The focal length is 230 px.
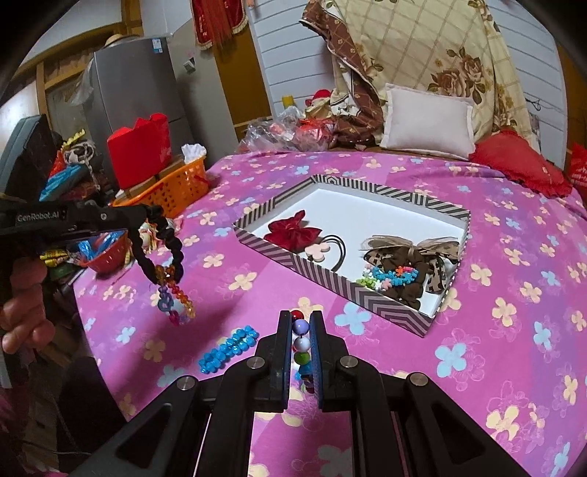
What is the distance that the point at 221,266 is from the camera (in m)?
0.351

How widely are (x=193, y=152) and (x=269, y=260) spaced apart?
0.499 metres

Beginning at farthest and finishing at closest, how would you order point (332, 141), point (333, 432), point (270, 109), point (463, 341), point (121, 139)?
point (270, 109)
point (332, 141)
point (121, 139)
point (463, 341)
point (333, 432)

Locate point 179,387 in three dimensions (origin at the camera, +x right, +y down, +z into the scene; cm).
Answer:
(-4.0, 4.4, 6.2)

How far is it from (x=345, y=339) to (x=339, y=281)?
6.2cm

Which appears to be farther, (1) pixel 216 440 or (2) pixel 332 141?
(2) pixel 332 141

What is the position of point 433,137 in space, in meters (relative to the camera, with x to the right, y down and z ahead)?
(0.537, -0.482, 0.667)

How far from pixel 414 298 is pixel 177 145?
1491 mm

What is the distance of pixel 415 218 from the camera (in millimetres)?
340

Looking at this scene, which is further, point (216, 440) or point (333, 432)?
point (333, 432)

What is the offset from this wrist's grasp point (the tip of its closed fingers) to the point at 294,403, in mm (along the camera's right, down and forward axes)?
(-2, 92, 46)

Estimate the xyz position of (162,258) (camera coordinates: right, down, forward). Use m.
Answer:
(-0.277, -0.004, 0.415)

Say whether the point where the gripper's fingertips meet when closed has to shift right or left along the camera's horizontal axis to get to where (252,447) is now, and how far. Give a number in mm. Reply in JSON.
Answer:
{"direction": "left", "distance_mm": 38}

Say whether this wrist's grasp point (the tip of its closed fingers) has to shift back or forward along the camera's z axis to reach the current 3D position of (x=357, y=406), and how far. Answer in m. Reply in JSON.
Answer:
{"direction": "back", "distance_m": 0.071}

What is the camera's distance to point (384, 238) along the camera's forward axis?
0.272 m

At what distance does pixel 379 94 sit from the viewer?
30.69 inches

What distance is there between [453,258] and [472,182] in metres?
0.401

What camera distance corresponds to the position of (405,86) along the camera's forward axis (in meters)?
0.725

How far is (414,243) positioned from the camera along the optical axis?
0.980 ft

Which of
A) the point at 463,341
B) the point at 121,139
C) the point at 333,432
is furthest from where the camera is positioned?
the point at 121,139

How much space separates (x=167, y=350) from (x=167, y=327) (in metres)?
0.042

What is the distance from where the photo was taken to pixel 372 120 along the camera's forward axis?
0.790 metres

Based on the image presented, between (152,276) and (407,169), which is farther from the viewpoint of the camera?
(407,169)

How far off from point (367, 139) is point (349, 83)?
292 mm

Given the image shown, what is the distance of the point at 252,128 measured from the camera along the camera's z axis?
0.850m

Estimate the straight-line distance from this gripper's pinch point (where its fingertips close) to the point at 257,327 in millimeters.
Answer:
134

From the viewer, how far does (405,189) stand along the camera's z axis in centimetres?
43.3
